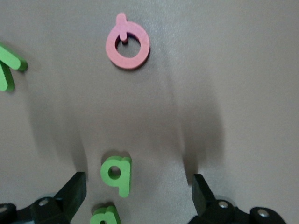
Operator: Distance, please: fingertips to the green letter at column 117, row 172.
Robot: It's 2.4 centimeters.
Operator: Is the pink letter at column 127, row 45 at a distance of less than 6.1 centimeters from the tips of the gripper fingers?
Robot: no
